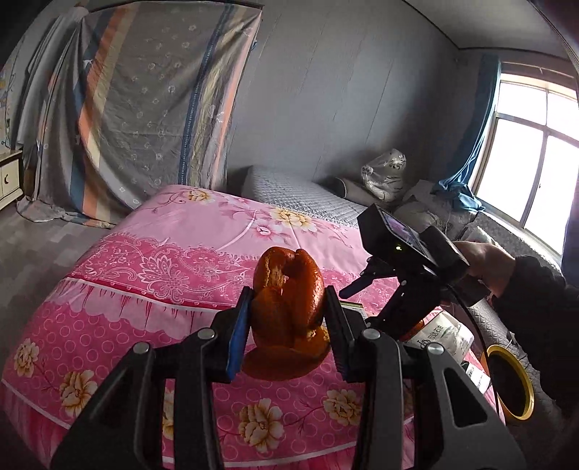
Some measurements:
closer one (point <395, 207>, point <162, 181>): point <162, 181>
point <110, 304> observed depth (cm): 19
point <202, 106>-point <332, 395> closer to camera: point <332, 395>
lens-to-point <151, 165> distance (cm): 117
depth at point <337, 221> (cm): 116
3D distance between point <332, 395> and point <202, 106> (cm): 142
